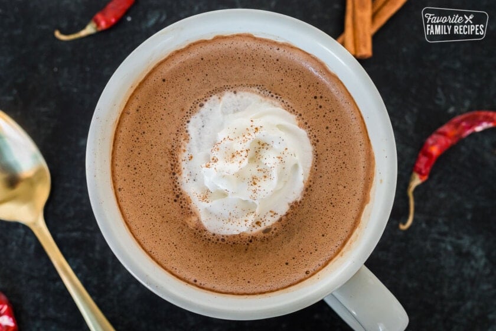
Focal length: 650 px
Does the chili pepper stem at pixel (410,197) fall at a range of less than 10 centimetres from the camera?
No
